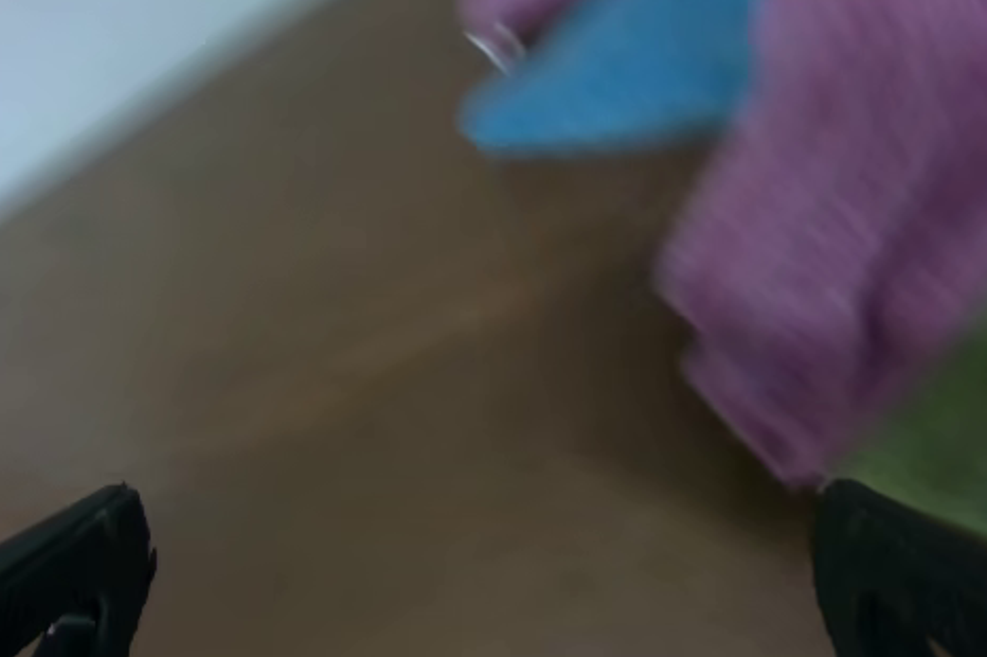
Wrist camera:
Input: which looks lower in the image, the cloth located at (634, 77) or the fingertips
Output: The fingertips.
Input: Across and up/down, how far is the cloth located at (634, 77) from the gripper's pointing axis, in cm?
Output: 6.8 centimetres right; 3.1 centimetres up.
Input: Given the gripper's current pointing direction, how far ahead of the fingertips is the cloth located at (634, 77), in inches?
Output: 9.1 inches.
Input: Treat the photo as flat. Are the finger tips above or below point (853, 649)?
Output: Above.
